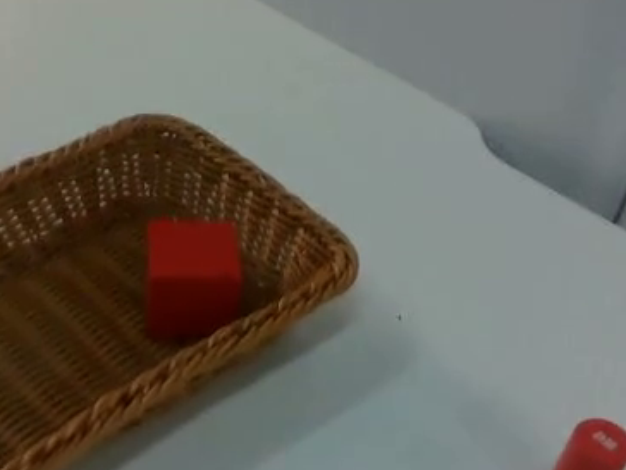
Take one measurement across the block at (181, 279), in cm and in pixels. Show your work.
Physical size ~ 5.0 cm
Opposite edges: (148, 279), (241, 279)
Apparent size = 241 - 148 = 93 px
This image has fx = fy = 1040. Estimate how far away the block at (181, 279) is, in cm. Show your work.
Depth = focal length * physical size / apparent size = 1040 * 5.0 / 93 = 55.9 cm
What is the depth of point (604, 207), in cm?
75.7
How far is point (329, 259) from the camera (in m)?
0.594
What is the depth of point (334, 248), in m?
0.589
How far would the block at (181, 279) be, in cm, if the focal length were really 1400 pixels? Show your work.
Depth = focal length * physical size / apparent size = 1400 * 5.0 / 93 = 75.3 cm
